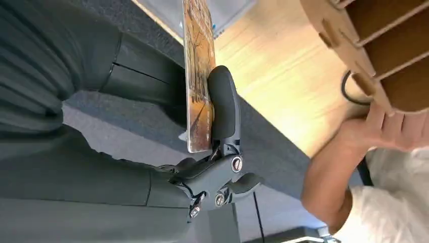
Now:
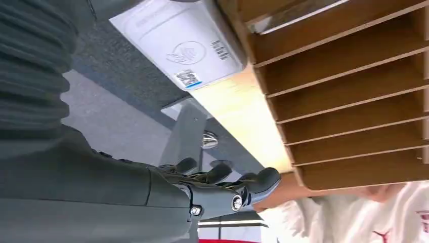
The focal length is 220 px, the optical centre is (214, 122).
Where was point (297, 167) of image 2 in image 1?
[380, 82]
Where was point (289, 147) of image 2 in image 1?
[363, 48]
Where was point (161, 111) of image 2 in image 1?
[179, 137]
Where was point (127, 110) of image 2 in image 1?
[145, 144]
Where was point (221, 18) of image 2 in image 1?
out of view
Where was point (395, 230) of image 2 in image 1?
out of view
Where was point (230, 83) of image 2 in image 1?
[249, 35]
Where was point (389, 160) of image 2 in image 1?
out of view
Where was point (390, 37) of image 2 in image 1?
out of view
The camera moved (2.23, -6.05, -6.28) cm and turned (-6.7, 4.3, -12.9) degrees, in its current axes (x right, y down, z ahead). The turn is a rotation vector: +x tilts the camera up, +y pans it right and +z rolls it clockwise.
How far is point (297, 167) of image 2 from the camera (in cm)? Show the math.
In image 1: (380, 82)
Lens distortion: small
Without the rotation = (380, 82) rotated by (6.7, -4.3, 12.9) degrees = (365, 93)
Disparity in y = 93 - 167 = -74 px
Pixels from centre = 93 - 122 = -29 px
Depth = (focal length * move down - pixels from centre * move ahead) / disparity = (220 * (-6.05) - (-29) * (-6.28)) / (-74) = (-1331 - 182.12) / (-74) = -1513.12 / (-74) = 20.4 cm
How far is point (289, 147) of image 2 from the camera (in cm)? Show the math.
In image 1: (363, 48)
Lens distortion: small
Without the rotation = (363, 48) rotated by (6.7, -4.3, 12.9) degrees = (360, 56)
Disparity in y = 56 - 147 = -91 px
Pixels from centre = 56 - 122 = -66 px
Depth = (focal length * move down - pixels from centre * move ahead) / disparity = (220 * (-6.05) - (-66) * (-6.28)) / (-91) = (-1331 - 414.48) / (-91) = -1745.48 / (-91) = 19.2 cm
